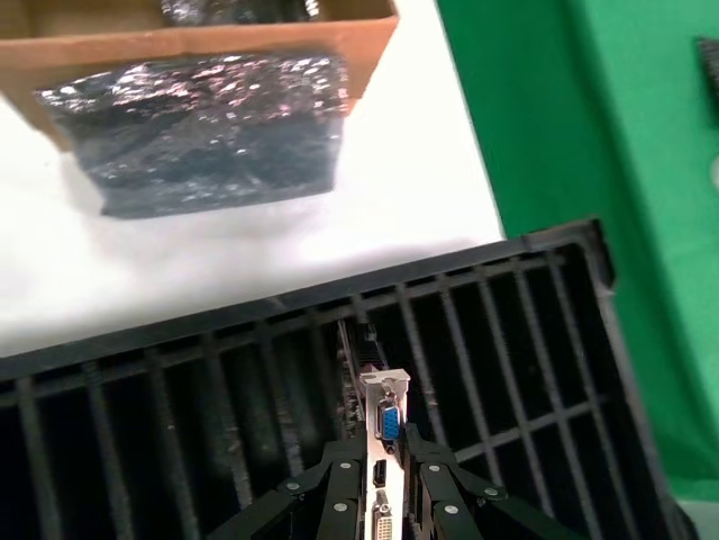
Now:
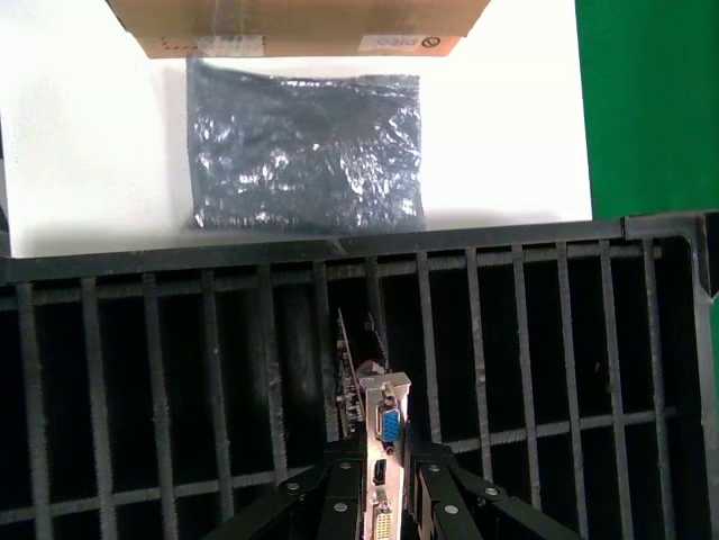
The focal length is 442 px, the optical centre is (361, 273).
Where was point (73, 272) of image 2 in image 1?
[6, 375]
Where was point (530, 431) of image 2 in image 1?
[486, 443]
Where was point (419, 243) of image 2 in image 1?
[352, 287]
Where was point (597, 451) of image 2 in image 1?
[549, 449]
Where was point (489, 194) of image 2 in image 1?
[409, 232]
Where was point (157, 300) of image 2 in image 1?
[102, 388]
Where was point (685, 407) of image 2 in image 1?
[613, 391]
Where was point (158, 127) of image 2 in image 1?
[79, 217]
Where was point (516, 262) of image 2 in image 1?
[442, 289]
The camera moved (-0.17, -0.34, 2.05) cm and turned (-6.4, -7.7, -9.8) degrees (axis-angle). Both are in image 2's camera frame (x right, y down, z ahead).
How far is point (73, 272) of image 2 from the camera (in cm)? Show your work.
In image 1: (6, 375)
Lens distortion: small
Corrected for the turn = (6, 375) rotated by (6.4, 7.7, 9.8) degrees = (91, 267)
Parallax in x = 91 − 73 = 18 px
Pixels from centre = 91 − 361 = -270 px
Depth = (focal length × move right − pixels from centre × move ahead) / parallax = (442 × (-0.17) − (-270) × 2.05) / 18 = (-75.14 − (-553.5)) / 18 = 478.36 / 18 = 26.6 cm
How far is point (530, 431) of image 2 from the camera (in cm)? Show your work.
In image 1: (486, 443)
Lens distortion: small
Corrected for the turn = (486, 443) rotated by (6.4, 7.7, 9.8) degrees = (519, 418)
Parallax in y = 418 − 431 = -13 px
Pixels from centre = 418 − 273 = 145 px
Depth = (focal length × move down − pixels from centre × move ahead) / parallax = (442 × (-0.34) − 145 × 2.05) / (-13) = (-150.28 − 297.25) / (-13) = -447.53 / (-13) = 34.4 cm
